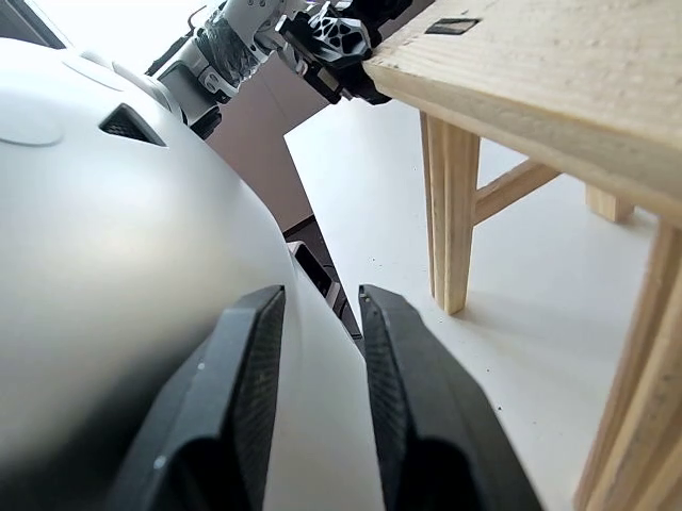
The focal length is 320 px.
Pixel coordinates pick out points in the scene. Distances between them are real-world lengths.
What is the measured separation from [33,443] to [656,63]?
176 millimetres

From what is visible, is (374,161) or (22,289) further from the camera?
(374,161)

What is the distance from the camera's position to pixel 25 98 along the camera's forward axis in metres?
0.099

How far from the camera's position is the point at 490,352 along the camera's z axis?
27.8 centimetres

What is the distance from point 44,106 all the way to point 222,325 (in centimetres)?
9.8

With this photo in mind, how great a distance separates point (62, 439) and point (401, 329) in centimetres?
7.7

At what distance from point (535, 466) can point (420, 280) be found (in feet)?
0.639

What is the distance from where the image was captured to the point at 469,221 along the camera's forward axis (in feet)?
0.766

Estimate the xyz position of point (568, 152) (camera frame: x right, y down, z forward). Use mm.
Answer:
(67, -34, 92)

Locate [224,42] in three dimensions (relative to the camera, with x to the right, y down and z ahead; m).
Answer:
(-0.105, -0.226, 0.315)

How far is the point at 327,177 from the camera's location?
630 mm

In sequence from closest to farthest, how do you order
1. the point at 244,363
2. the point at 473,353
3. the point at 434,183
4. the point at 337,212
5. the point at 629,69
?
the point at 244,363 → the point at 629,69 → the point at 434,183 → the point at 473,353 → the point at 337,212

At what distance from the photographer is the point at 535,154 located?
0.102 m

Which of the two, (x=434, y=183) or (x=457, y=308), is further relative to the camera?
(x=457, y=308)

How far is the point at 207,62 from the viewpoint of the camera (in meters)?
0.326

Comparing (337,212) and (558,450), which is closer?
(558,450)

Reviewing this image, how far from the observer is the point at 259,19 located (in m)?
0.305

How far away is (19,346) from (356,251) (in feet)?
1.305

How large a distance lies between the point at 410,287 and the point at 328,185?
1.042 ft

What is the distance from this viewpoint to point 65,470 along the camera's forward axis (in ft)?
0.221

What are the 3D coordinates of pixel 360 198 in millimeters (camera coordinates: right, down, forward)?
(45, -124, 525)

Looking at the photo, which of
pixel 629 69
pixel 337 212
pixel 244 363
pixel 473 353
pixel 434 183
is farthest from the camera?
pixel 337 212

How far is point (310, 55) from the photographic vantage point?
23.2cm
